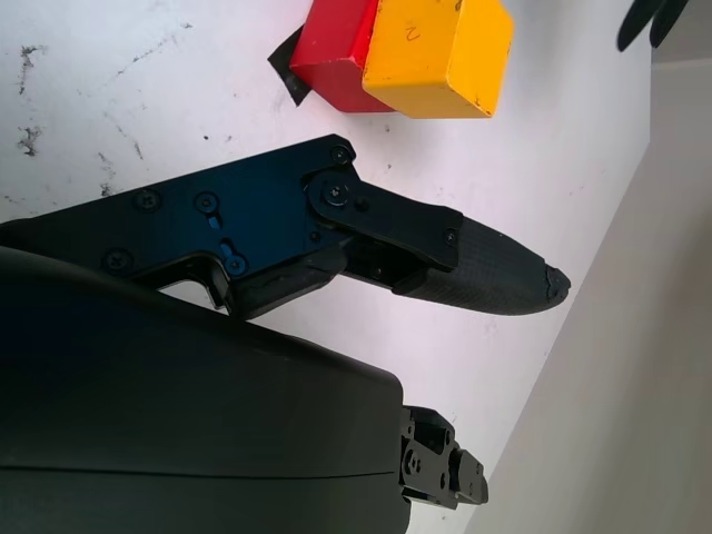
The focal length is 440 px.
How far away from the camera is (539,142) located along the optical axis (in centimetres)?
49.1

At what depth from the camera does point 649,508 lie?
75.4 cm

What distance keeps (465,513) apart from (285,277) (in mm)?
602

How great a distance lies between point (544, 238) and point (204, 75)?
0.484 meters

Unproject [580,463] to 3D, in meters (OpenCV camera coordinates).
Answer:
(0.400, 0.364, 0.808)

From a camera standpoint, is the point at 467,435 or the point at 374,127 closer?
the point at 374,127

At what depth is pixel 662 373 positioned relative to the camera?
85.5 cm

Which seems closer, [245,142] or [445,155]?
[245,142]

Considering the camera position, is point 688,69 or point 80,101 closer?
point 80,101

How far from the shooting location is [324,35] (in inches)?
8.52

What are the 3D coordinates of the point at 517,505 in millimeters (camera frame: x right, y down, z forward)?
(274, 428, 781)

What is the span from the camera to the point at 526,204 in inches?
19.79

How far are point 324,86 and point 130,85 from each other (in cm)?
9.7

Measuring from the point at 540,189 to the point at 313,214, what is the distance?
0.496m

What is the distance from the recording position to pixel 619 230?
3.136 feet

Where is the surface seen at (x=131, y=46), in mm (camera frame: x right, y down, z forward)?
(-95, -90, 176)

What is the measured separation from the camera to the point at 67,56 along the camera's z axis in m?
0.161

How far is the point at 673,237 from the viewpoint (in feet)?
3.077

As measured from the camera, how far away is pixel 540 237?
556 mm

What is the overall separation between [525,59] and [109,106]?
1.266 ft

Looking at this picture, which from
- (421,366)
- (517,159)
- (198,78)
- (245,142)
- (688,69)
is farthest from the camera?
(688,69)

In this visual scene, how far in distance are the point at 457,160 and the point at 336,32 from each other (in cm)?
19.0

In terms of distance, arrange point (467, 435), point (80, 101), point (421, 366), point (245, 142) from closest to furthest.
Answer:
point (80, 101) < point (245, 142) < point (421, 366) < point (467, 435)
